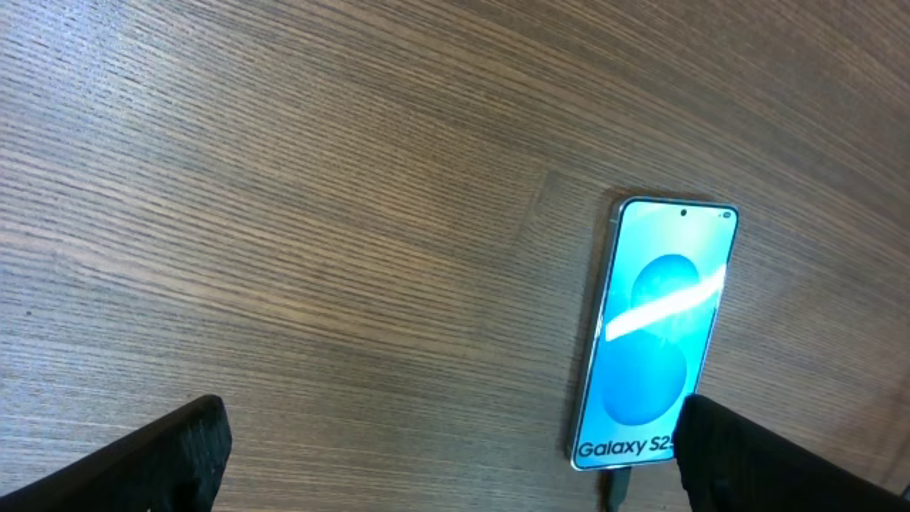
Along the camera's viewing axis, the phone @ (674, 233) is 222 mm out.
